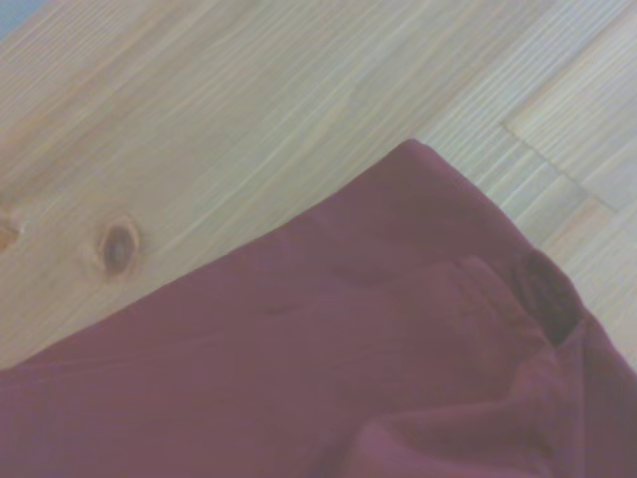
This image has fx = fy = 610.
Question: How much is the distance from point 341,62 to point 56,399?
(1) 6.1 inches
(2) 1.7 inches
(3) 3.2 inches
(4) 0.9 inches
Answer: 1

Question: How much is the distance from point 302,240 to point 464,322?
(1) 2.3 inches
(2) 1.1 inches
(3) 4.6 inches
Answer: 1

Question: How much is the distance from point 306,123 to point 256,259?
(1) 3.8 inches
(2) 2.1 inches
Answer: 2

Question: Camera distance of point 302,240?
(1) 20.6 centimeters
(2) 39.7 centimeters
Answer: 1

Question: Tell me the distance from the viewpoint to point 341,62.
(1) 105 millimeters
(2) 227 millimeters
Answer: 2

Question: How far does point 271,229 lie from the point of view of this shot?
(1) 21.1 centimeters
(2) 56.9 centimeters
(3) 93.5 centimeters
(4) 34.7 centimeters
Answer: 1

